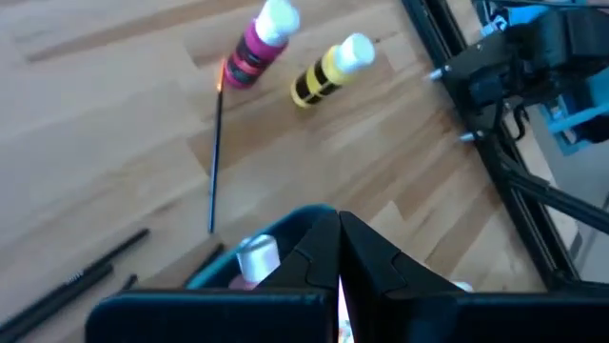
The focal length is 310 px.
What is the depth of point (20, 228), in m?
0.20
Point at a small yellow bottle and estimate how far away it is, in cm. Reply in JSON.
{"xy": [347, 57], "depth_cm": 25.3}
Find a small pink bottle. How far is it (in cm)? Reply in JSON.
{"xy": [263, 42], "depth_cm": 23.1}
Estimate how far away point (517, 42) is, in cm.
38.9
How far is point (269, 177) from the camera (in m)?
0.30
